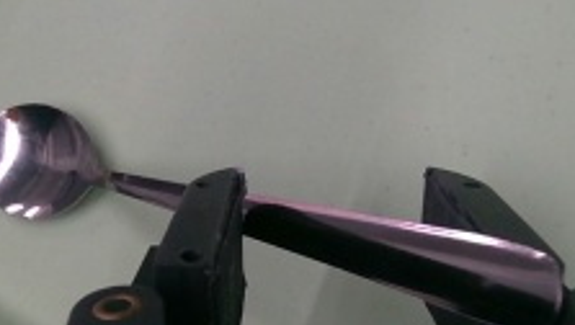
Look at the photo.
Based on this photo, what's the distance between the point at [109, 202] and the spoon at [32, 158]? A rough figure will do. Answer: About 30 millimeters.
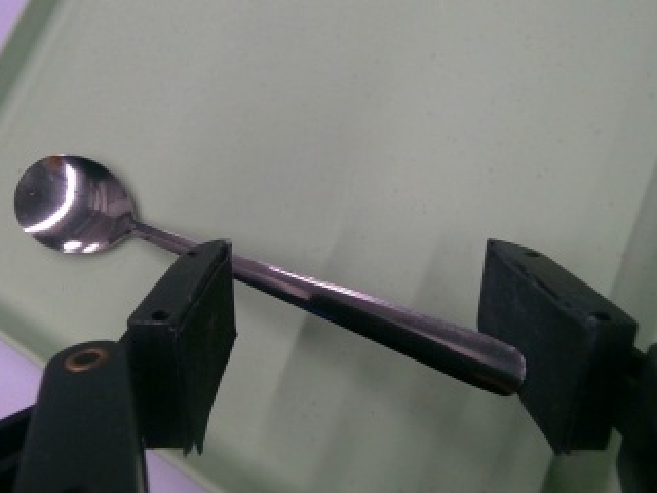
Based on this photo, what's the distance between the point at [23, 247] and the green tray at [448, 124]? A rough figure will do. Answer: About 169 millimeters.
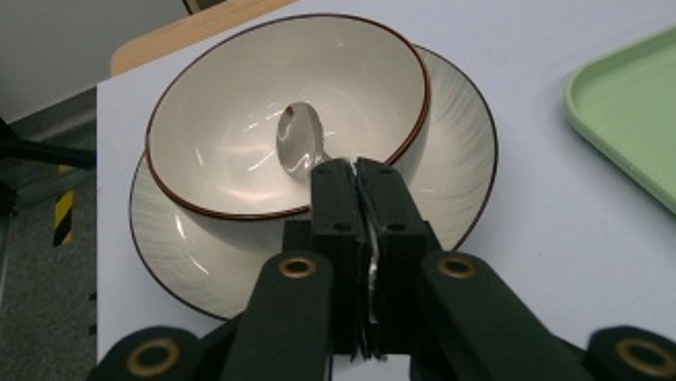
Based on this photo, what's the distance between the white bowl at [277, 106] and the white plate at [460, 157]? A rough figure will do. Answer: About 91 millimeters.
